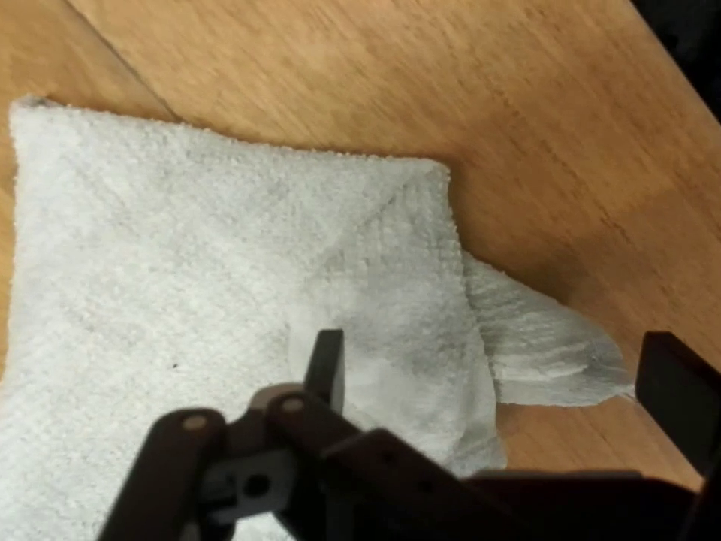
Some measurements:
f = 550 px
> What is the depth value of the towel @ column 163, row 271? Tell me briefly.
The towel @ column 163, row 271 sits 20.8 centimeters from the camera.
> What is the depth value of the spot at column 143, row 27? Tell me briefly.
The spot at column 143, row 27 sits 20.2 centimeters from the camera.
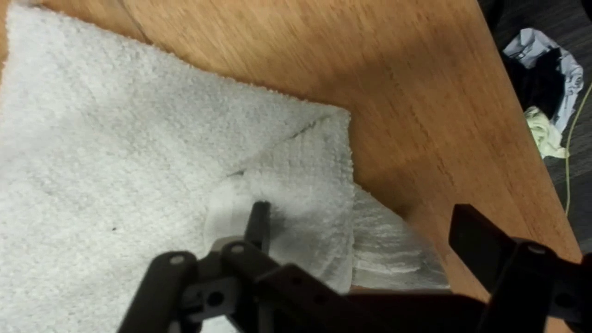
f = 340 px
> What is the depth value of the towel @ column 138, row 162? Tell me briefly.
The towel @ column 138, row 162 sits 16.5 centimeters from the camera.
> What is the depth value of the bench @ column 407, row 93? Tell me briefly.
The bench @ column 407, row 93 sits 17.4 centimeters from the camera.
